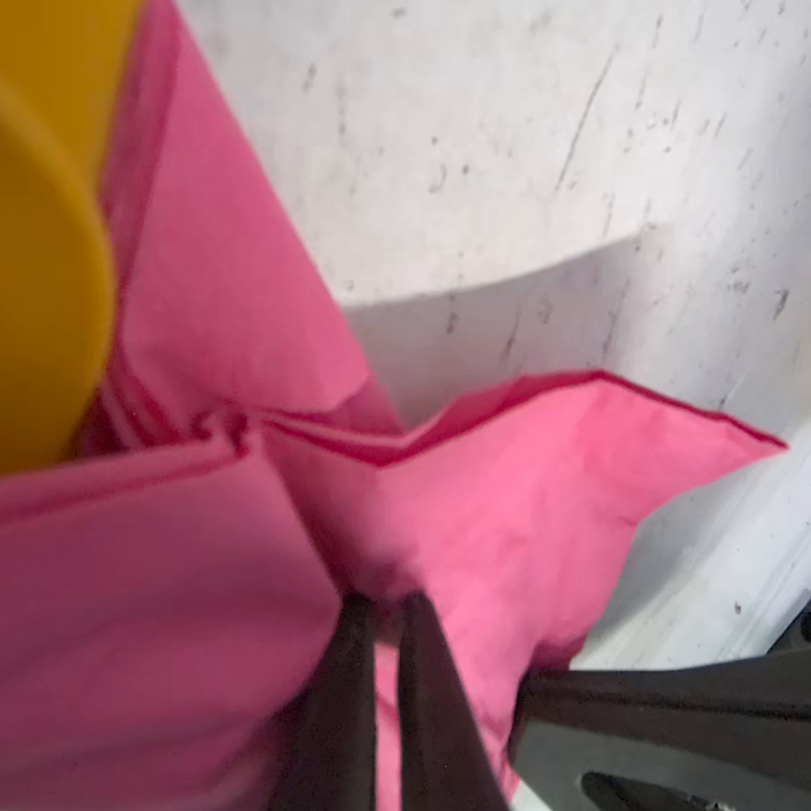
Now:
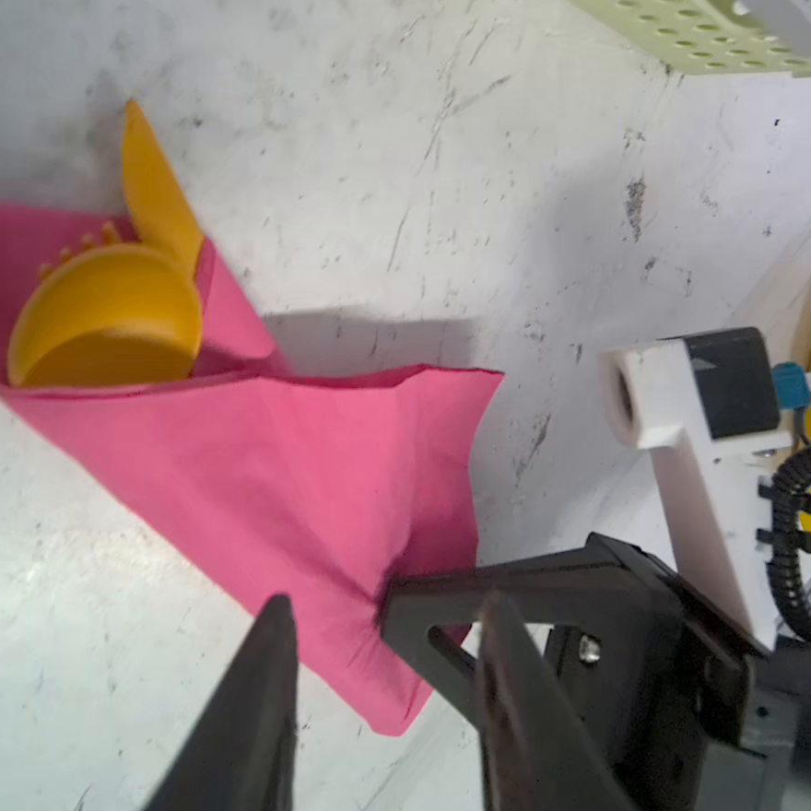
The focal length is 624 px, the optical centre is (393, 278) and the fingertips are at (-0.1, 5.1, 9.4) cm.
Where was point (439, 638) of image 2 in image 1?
[602, 790]
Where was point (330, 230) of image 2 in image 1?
[457, 102]
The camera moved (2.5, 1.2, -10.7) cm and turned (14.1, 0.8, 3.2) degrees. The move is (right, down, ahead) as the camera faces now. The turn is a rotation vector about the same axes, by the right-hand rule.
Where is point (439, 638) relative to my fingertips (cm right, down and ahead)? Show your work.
Match in image 1: (602, 790)
Lens distortion: small
With the camera's turn undone = (602, 790) rotated by (-14.1, -0.8, -3.2) degrees = (693, 1097)
Parallax in y = 1097 - 638 = 459 px
Pixels from centre = 1097 - 278 = 819 px
Depth = (focal length * move down - pixels from centre * move ahead) / parallax = (624 * 1.2 - 819 * (-10.7)) / 459 = (748.8 - (-8763.3)) / 459 = 9512.1 / 459 = 20.7 cm
Right of the camera: about 1.5 cm
Down from the camera: about 11.2 cm
Offset = (right, down, depth) - fingertips = (1.5, 11.2, 20.7) - (-0.1, 5.1, 9.4) = (1.6, 6.1, 11.3) cm
Would closing now pinch that exact spot? no
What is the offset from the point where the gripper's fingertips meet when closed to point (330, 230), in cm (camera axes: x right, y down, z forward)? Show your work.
Match in image 1: (457, 102)
Lens distortion: small
With the camera's turn undone = (457, 102) rotated by (-14.1, -0.8, -3.2) degrees = (441, 257)
Parallax in x = 441 - 330 = 111 px
Pixels from centre = 441 - 393 = 48 px
Depth = (focal length * move right - pixels from centre * move ahead) / parallax = (624 * 2.5 - 48 * (-10.7)) / 111 = (1560 - (-513.6)) / 111 = 2073.6 / 111 = 18.7 cm
Right of the camera = (x - centre x) * depth / focal length = (330 - 393) * 18.7 / 624 = -1.9 cm
Down from the camera = (y - centre y) * depth / focal length = (230 - 278) * 18.7 / 624 = -1.4 cm
Offset = (right, down, depth) - fingertips = (-1.9, -1.4, 18.7) - (-0.1, 5.1, 9.4) = (-1.8, -6.5, 9.3) cm
Would closing now pinch that exact spot? no
